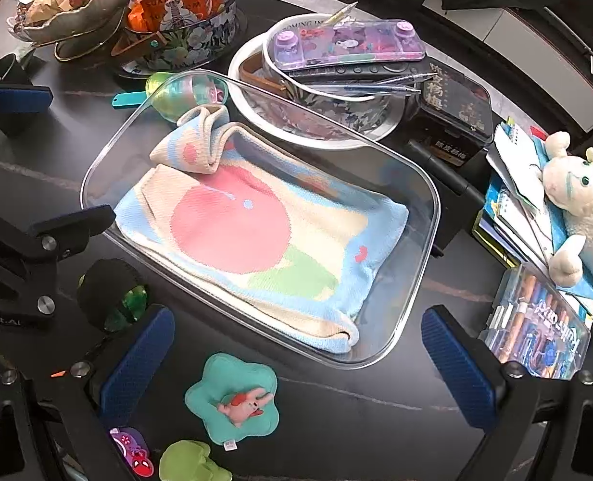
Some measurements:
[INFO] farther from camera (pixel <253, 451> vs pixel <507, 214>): pixel <507, 214>
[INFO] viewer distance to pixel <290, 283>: 25 cm
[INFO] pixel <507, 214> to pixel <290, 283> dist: 25 cm
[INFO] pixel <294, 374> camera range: 24 cm
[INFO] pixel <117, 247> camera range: 25 cm
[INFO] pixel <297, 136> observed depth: 27 cm
